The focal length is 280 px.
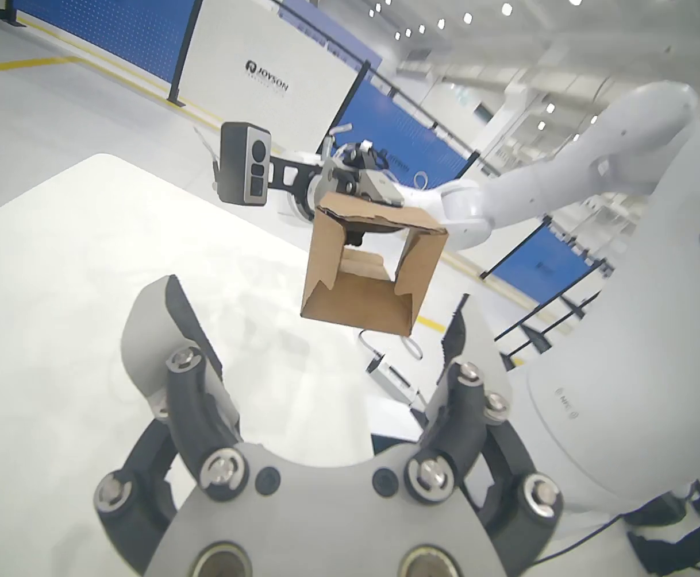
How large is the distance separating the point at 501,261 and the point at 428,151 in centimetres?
201.1

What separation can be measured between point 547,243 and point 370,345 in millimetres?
3535

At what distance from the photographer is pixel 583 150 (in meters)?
0.392

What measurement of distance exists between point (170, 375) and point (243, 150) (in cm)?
20.1

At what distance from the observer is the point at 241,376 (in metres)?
0.364

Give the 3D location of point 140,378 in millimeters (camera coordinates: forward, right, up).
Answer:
(77, -64, -28)

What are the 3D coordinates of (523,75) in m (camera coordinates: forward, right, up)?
(4.487, 2.883, 3.530)

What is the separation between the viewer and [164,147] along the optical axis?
5.751 feet

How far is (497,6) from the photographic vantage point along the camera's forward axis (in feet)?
13.053

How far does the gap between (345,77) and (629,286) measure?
2.821 metres

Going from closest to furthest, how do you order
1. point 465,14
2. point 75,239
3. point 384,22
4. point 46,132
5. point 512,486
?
1. point 512,486
2. point 75,239
3. point 46,132
4. point 465,14
5. point 384,22

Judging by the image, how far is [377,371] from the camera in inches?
54.78

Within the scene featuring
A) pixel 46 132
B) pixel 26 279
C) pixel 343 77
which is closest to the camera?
pixel 26 279

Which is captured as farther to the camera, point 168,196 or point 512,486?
point 168,196

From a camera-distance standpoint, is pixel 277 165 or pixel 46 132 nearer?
pixel 277 165

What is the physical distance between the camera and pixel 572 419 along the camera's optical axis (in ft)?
1.091

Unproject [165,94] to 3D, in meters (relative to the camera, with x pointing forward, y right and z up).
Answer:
(2.322, -1.711, 1.813)

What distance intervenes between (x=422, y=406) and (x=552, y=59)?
572.3 cm

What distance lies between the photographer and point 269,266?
567 millimetres

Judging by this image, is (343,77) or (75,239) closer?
(75,239)

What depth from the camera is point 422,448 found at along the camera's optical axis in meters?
0.065

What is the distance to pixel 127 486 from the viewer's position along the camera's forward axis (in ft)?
0.198

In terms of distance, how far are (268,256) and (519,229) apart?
13.205 feet
